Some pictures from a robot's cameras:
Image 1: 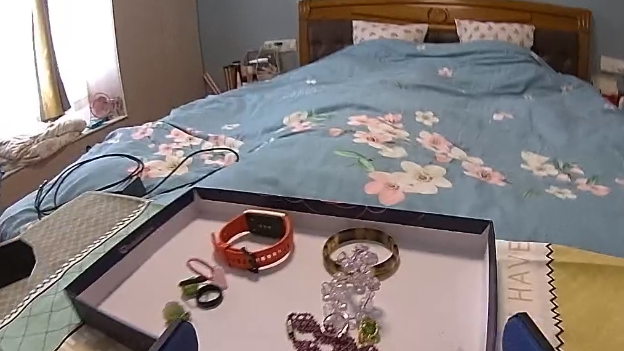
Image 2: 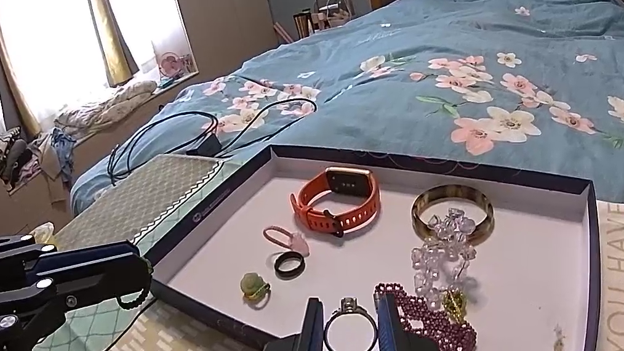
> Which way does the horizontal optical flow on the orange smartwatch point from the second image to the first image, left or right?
left
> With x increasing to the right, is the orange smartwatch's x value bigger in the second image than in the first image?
yes
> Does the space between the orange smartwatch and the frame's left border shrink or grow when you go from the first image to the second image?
grow
